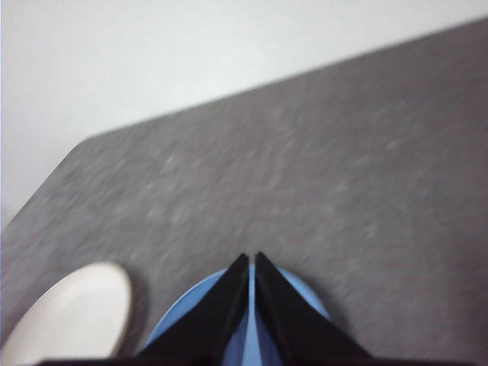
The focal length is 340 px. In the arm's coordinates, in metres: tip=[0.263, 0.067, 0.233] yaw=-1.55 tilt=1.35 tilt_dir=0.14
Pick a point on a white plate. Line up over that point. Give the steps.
White plate: at (78, 319)
Where the gripper would land: below the picture
Gap right in the picture ≈ -0.343 m
Gap up in the picture ≈ 0.178 m
Picture right, in the arm's axes = (cos(yaw), sin(yaw)) = (cos(-1.55), sin(-1.55)) = (0.021, -1.000)
Picture up, in the arm's axes = (-sin(yaw), cos(yaw)) = (1.000, 0.021)
Move = gap right × picture right + gap up × picture up = -0.343 × (0.021, -1.000) + 0.178 × (1.000, 0.021) = (0.171, 0.347) m
Target = tip + move = (0.263, 0.067) + (0.171, 0.347) = (0.434, 0.414) m
Length of the move = √(0.171² + 0.347²) = 0.387 m
Already lined up (within 0.02 m)? 0.387 ≥ 0.02, so no
